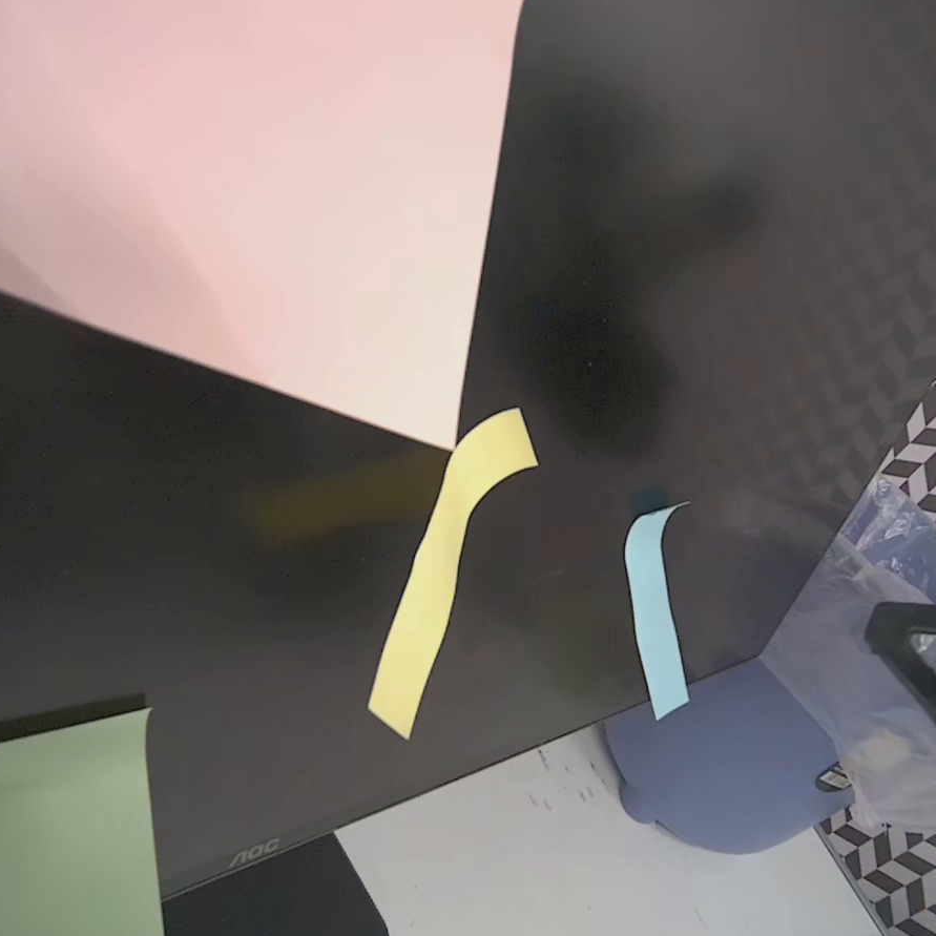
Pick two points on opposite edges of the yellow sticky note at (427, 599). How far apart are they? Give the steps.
Physical size ~ 9.3 cm
Edge pixels: (374, 713), (518, 409)
Size in pixels = sqrt((518 - 374)**2 + (713 - 409)**2) = 336 px
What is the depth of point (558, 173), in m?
0.135
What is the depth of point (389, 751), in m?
0.225
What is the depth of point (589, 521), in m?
0.216
